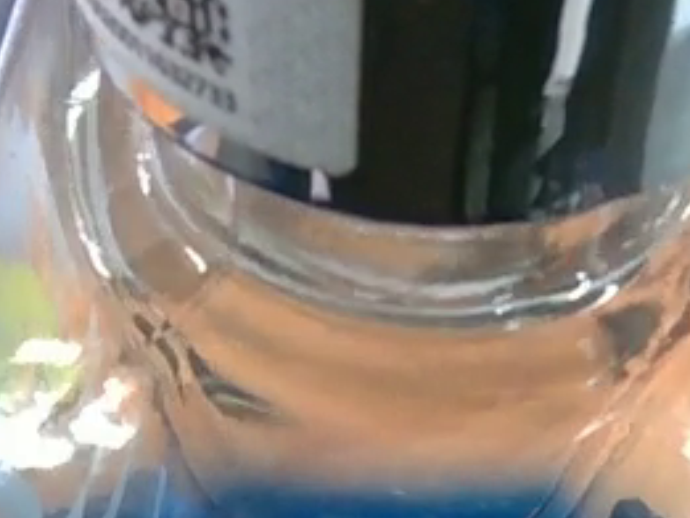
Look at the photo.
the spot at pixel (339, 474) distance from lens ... 3 in
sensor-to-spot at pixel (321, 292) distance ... 3 in
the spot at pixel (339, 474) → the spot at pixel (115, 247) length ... 1 in
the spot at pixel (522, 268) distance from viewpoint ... 3 in
